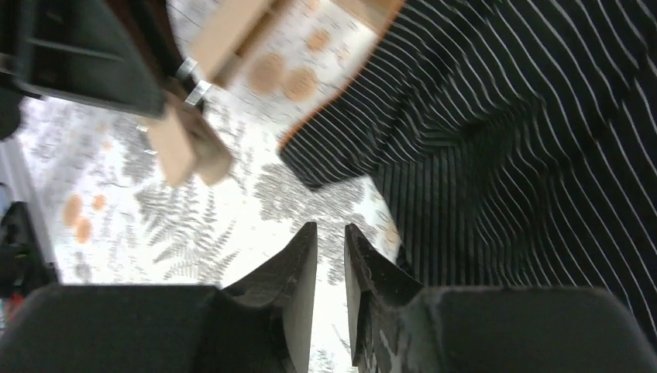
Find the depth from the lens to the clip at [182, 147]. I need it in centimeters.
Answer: The camera is 13.8 cm from the clip at [182, 147].
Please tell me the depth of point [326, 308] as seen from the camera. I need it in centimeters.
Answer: Depth: 23.1 cm.
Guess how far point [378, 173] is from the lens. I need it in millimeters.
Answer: Roughly 226 mm from the viewpoint.
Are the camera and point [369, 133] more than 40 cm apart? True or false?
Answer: False
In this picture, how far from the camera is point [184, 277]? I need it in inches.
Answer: Its depth is about 11.7 in.
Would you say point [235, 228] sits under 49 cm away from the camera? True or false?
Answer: True
